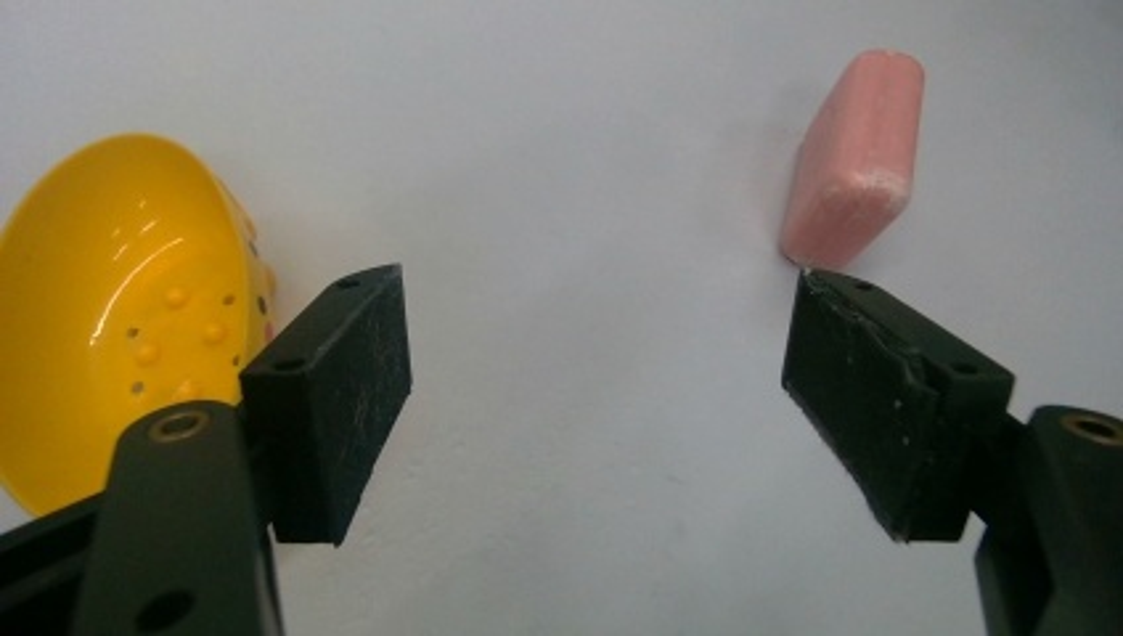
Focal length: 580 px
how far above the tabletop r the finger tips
The tool tip's height over the tabletop is 0.112 meters.
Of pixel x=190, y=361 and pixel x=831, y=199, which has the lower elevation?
Of pixel x=190, y=361 and pixel x=831, y=199, pixel x=190, y=361 is lower.
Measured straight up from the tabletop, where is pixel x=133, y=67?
Pixel x=133, y=67 is 0.000 meters above the tabletop.
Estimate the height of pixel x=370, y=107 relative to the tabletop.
Pixel x=370, y=107 is 0.000 meters above the tabletop.
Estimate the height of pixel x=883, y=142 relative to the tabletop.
Relative to the tabletop, the height of pixel x=883, y=142 is 0.054 meters.
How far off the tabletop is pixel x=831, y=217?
Measured up from the tabletop, pixel x=831, y=217 is at 0.036 meters.
